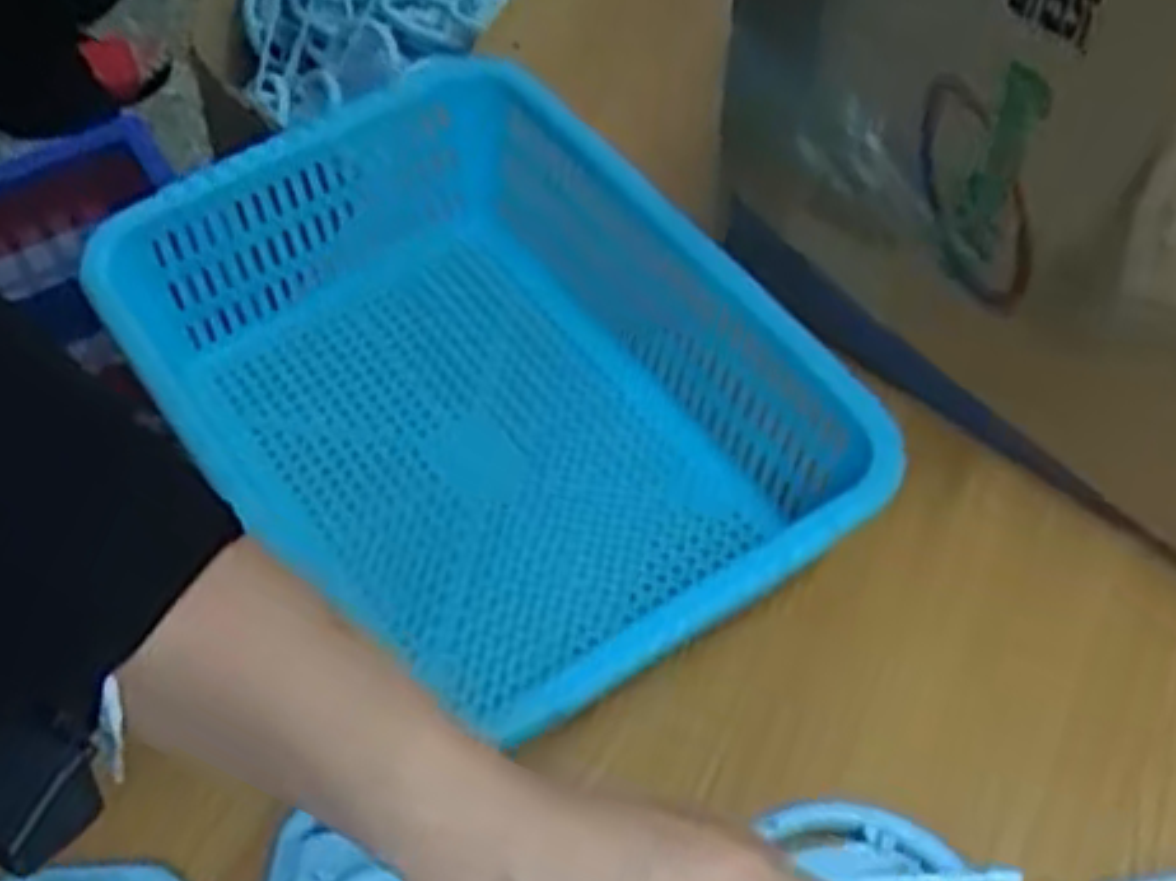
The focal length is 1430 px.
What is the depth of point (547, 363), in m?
0.540
